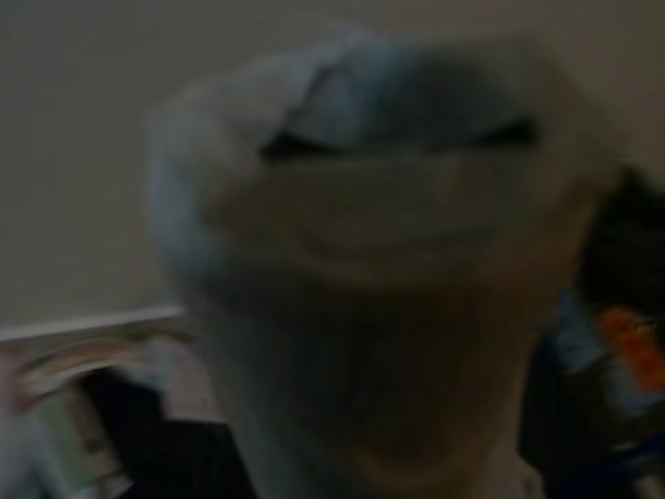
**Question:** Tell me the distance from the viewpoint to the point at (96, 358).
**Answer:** Depth: 51.7 centimeters.

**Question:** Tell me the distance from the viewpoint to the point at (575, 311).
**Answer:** Depth: 59.9 centimeters.

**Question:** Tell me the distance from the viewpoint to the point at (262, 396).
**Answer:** Depth: 10.5 centimeters.

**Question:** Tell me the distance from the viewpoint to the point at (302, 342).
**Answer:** Depth: 11.0 centimeters.

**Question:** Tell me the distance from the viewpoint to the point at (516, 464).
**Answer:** Depth: 12.5 centimeters.

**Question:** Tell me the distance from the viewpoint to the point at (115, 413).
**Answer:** Depth: 51.6 centimeters.

